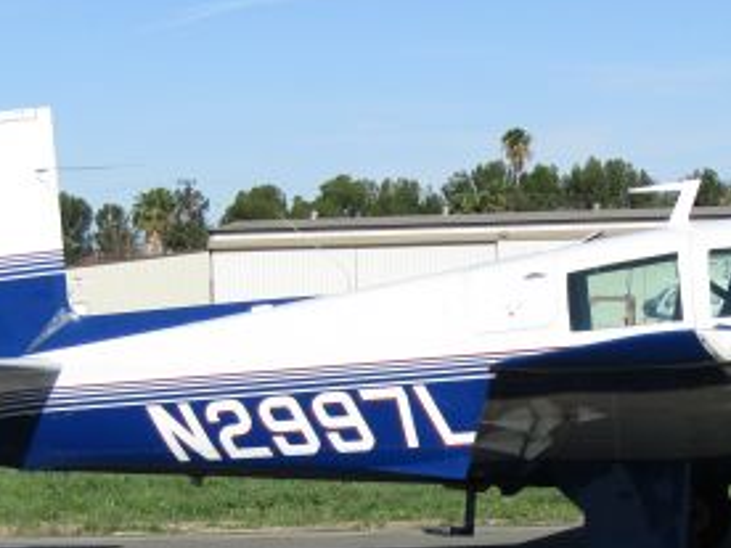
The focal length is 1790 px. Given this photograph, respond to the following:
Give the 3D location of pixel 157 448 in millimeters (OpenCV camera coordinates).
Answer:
(-1293, 1094, 11328)

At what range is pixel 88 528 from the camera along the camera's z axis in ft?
50.0

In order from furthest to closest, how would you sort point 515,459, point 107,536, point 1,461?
point 107,536, point 1,461, point 515,459

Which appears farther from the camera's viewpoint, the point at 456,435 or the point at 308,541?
the point at 308,541

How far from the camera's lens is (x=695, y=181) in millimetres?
11322

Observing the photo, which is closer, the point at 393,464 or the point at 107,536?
the point at 393,464

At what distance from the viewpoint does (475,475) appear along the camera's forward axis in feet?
35.0

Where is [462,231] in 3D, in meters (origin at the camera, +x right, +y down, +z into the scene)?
(2.87, -1.26, 53.36)

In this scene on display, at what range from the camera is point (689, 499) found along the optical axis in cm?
978

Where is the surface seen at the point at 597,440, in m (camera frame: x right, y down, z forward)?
(1.21, 0.87, 9.31)

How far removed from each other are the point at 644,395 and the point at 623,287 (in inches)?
65.4

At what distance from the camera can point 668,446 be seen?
9.33 metres

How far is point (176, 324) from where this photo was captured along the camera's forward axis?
38.1 feet

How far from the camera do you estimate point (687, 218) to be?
35.8ft

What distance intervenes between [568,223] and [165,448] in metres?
41.3

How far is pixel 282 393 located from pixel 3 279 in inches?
81.4

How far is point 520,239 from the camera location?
49792 mm

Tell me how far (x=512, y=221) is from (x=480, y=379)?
146 feet

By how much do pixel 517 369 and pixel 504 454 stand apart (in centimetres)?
133

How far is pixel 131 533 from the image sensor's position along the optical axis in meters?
14.9

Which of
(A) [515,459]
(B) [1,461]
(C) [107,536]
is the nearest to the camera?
(A) [515,459]

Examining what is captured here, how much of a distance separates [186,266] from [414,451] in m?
48.6

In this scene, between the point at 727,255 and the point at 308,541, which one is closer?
the point at 727,255
